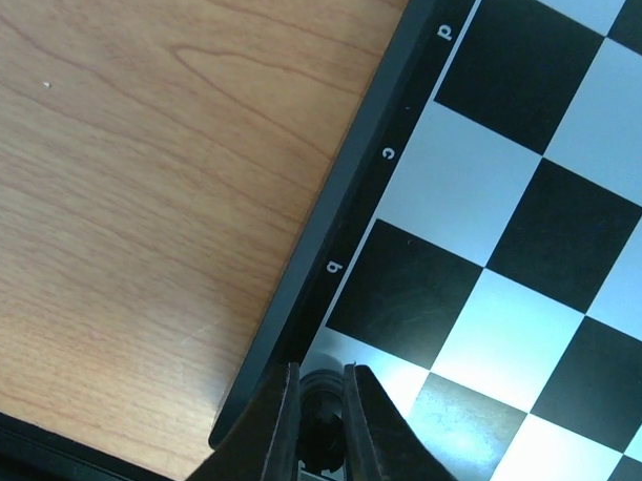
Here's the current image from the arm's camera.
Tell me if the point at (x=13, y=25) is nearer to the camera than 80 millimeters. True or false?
False
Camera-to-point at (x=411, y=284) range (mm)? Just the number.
107
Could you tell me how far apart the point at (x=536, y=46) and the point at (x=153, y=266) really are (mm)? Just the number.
117
